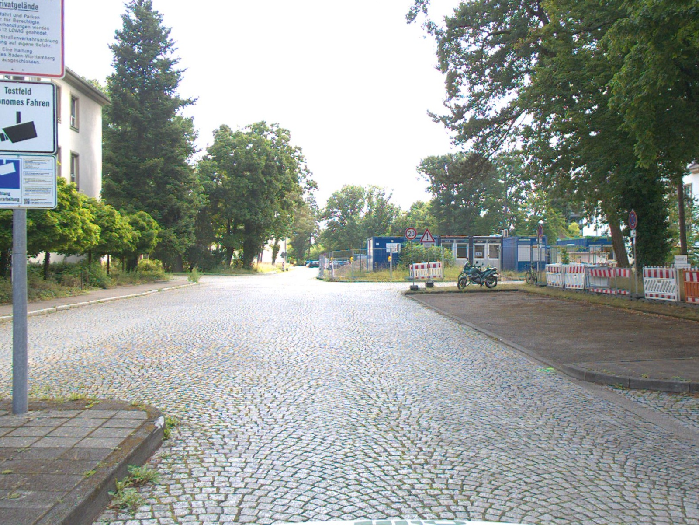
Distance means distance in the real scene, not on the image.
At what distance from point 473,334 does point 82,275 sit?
25691mm

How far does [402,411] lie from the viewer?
7315 millimetres

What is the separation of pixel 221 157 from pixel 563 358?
2788 inches

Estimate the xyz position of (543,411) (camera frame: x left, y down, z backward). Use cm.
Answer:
(-209, 153, -756)

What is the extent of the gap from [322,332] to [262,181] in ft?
213

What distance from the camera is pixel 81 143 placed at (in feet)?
150

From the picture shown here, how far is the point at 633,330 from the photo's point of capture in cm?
1529

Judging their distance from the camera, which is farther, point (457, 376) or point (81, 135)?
point (81, 135)

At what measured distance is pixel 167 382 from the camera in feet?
28.5

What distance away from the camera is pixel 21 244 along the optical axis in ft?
78.7

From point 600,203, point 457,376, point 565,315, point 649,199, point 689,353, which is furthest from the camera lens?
point 600,203

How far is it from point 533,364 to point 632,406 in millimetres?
3144

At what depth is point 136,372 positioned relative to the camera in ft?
30.8

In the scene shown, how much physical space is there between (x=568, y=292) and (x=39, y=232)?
1978cm

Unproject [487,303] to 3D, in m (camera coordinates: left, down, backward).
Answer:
(-4.99, 1.42, -25.36)

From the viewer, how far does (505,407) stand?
7695 millimetres

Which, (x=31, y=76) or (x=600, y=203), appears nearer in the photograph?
(x=31, y=76)

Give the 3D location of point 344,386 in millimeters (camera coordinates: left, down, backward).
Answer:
(65, 1460, -8713)

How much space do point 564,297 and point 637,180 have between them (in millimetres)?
4981

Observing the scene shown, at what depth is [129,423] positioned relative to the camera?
5.80m

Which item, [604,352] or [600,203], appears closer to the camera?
[604,352]

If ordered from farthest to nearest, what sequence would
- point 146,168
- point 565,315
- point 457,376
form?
point 146,168, point 565,315, point 457,376

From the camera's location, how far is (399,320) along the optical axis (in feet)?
63.1
